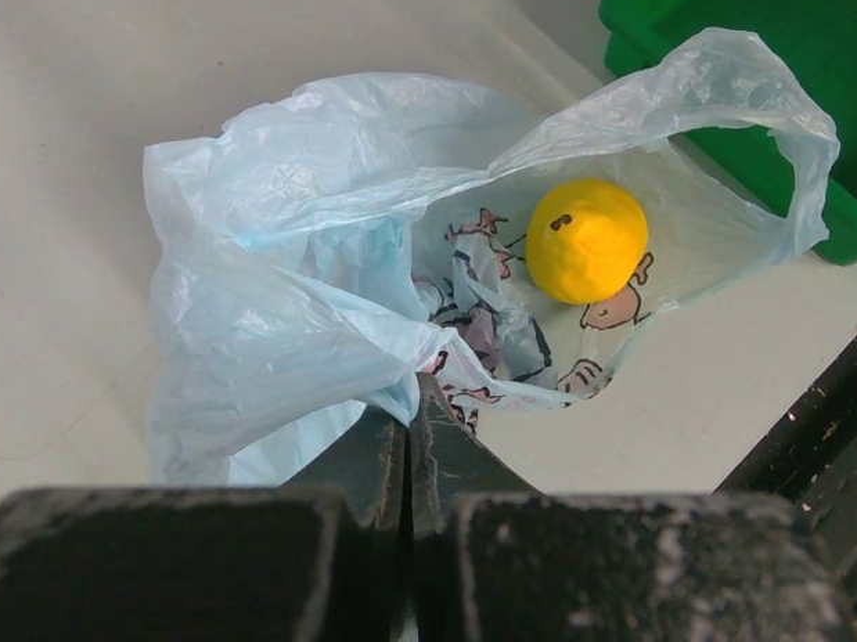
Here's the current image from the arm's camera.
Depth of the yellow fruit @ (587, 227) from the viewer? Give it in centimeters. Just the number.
32.4
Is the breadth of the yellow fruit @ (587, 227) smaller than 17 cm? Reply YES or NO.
YES
